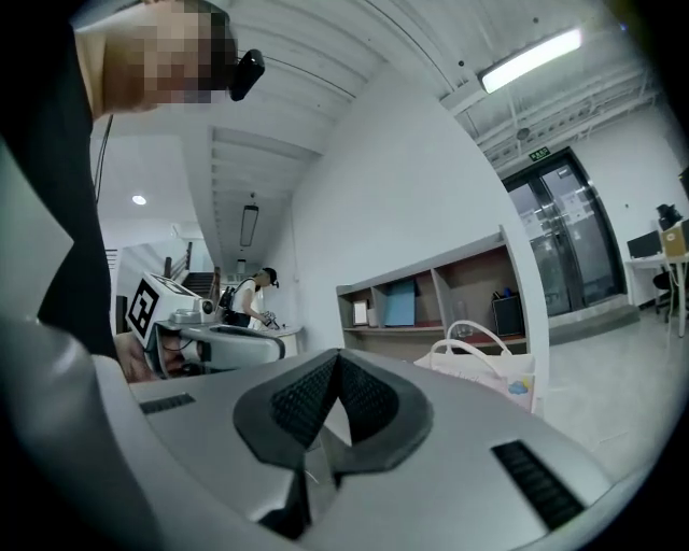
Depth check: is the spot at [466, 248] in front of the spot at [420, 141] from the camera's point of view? yes
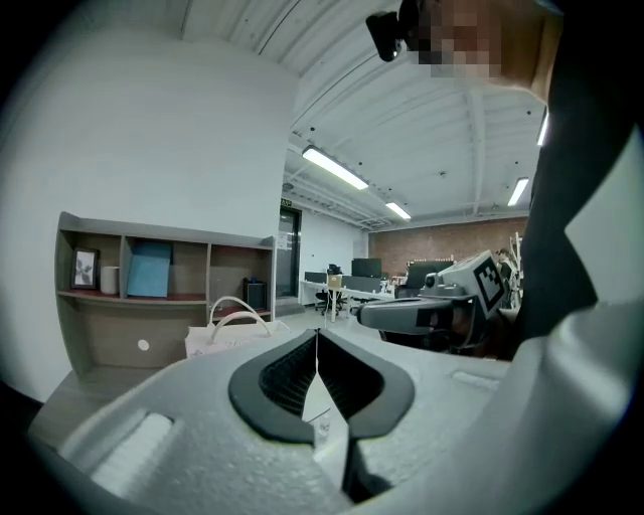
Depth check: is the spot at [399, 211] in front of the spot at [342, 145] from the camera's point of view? no
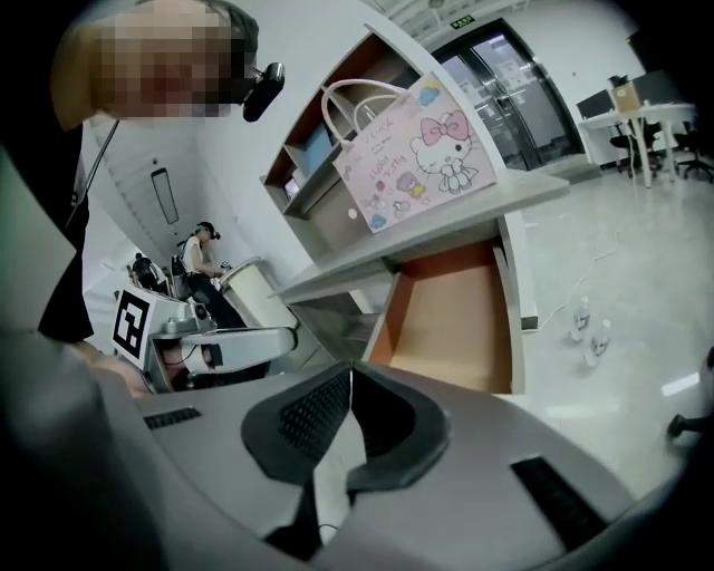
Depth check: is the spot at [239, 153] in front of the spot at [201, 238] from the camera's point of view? yes
